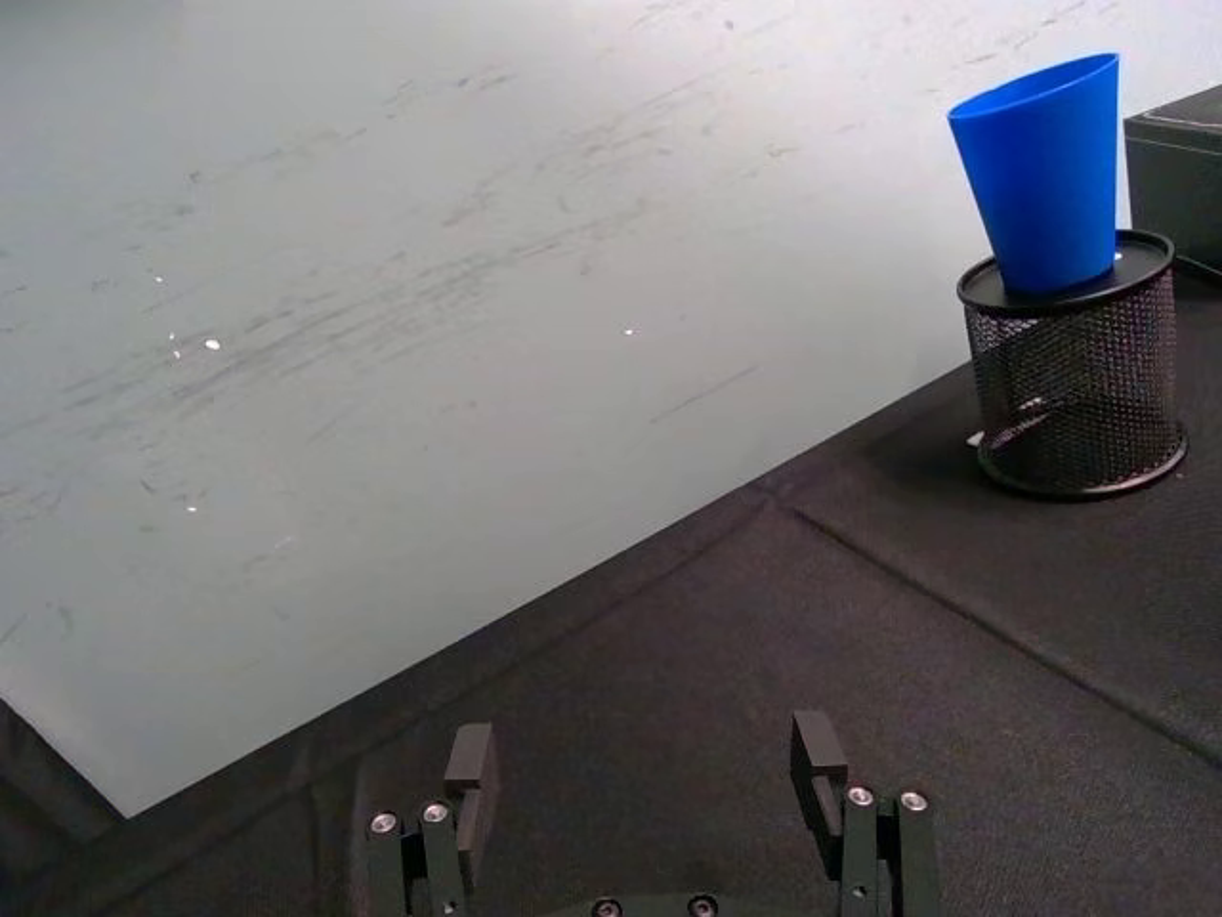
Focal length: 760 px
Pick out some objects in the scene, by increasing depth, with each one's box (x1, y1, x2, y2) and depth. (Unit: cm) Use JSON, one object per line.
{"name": "blue plastic cup", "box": [949, 53, 1119, 294], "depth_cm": 29.7}
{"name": "black mesh pen holder", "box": [959, 231, 1188, 499], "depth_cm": 32.5}
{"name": "black box", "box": [1125, 86, 1222, 275], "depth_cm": 48.1}

